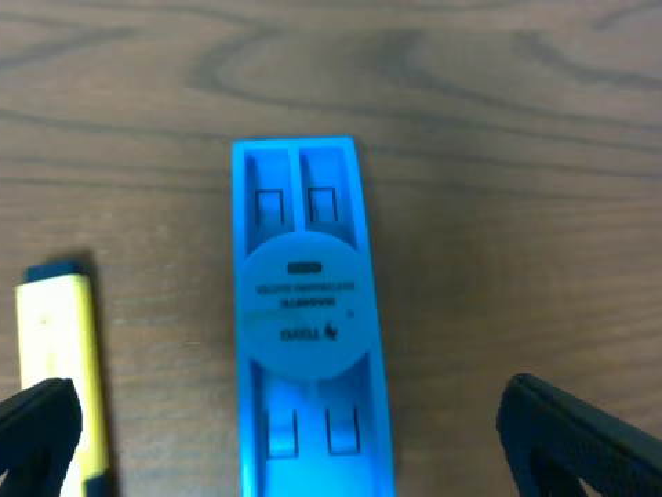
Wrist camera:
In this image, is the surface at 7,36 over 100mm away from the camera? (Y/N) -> Y
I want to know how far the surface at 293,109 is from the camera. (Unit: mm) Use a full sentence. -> The depth of the surface at 293,109 is 217mm.
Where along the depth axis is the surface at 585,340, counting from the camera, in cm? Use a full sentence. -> From the viewpoint of this photo, the surface at 585,340 is 19.7cm away.
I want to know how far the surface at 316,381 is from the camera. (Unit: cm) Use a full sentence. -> The surface at 316,381 appears at a camera distance of 15.9cm.
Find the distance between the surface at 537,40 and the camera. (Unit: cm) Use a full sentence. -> The distance from the camera to the surface at 537,40 is 24.5cm.
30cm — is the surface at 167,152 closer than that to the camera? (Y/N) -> Y
